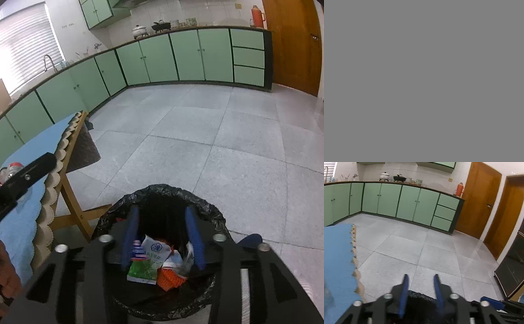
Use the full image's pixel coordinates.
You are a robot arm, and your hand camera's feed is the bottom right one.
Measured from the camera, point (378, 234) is 132 centimetres away.
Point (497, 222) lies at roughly 202 centimetres from the camera.
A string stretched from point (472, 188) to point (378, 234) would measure 224 centimetres.
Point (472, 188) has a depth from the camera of 198 centimetres.
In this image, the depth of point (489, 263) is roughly 144 centimetres.
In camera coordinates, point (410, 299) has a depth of 35 centimetres.
